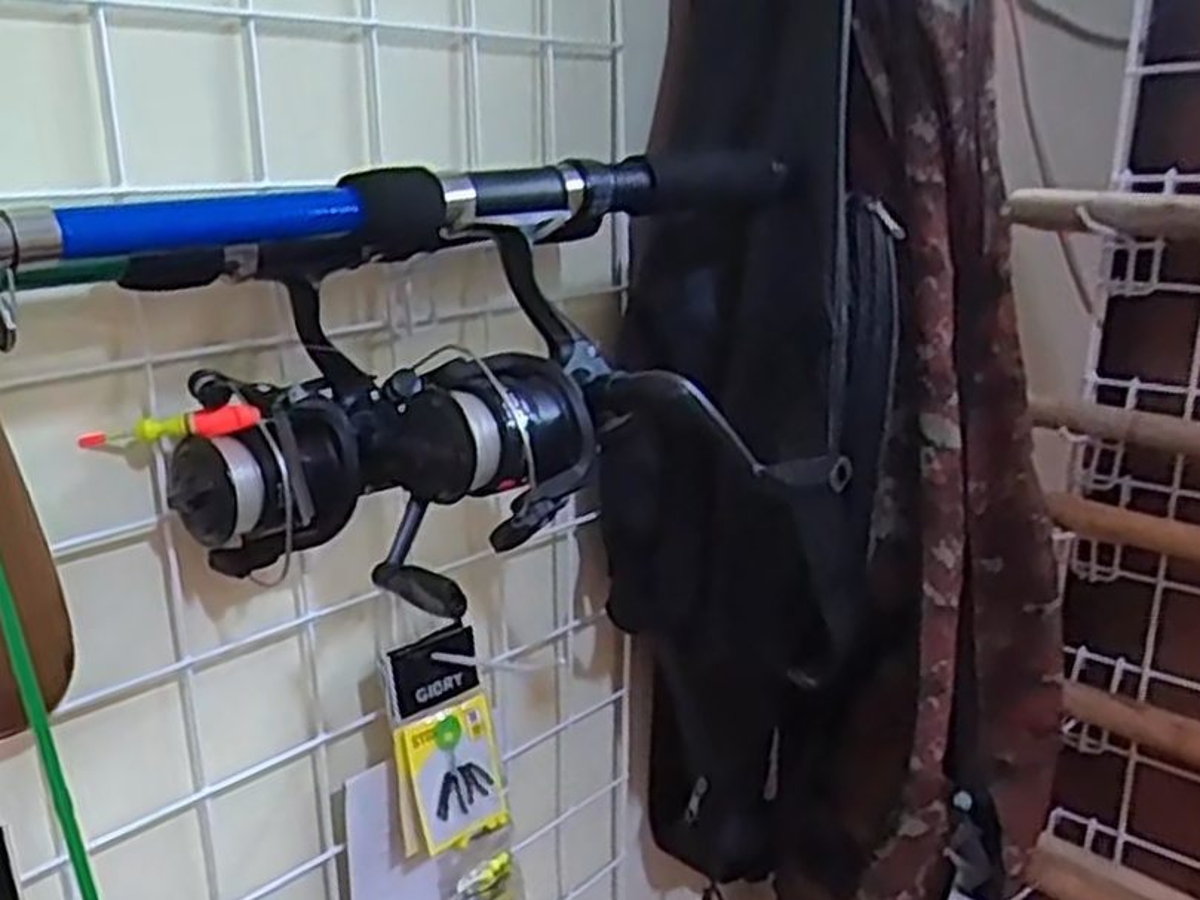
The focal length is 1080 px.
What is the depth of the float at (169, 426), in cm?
39.1
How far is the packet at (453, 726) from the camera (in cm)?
50.2
